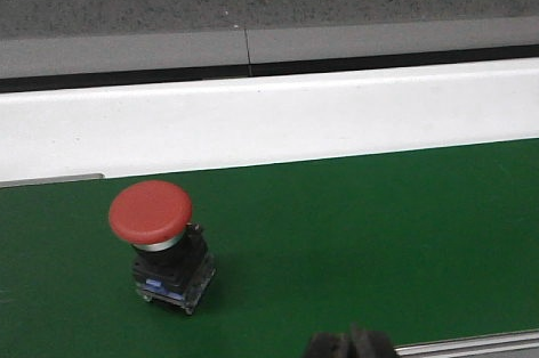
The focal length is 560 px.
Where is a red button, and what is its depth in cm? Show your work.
Location: (150, 212)
Endpoints: (109, 212), (191, 212)
Apparent span = 191 - 109 = 82 px
Actual span ~ 3.8 cm
Distance from the camera = focal length * actual span / apparent span = 560 * 3.8 / 82 = 26.0 cm
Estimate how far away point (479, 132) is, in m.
0.51
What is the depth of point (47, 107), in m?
0.51
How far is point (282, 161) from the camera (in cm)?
48.5
